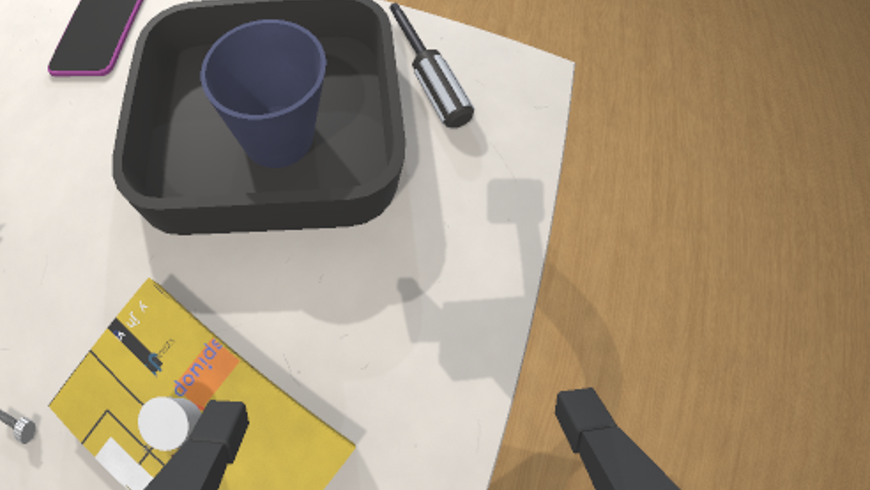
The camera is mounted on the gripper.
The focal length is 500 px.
1. How far is the cylinder displaced vertically from the end effector's aim, in the end effector frame?
(A) up: 9.7 cm
(B) down: 9.7 cm
B
2. Figure out whether the cylinder lies left or right of the hand.
(A) left
(B) right
A
3. Compute the depth of the cylinder in camera coordinates.
(A) 12.6 cm
(B) 23.7 cm
B
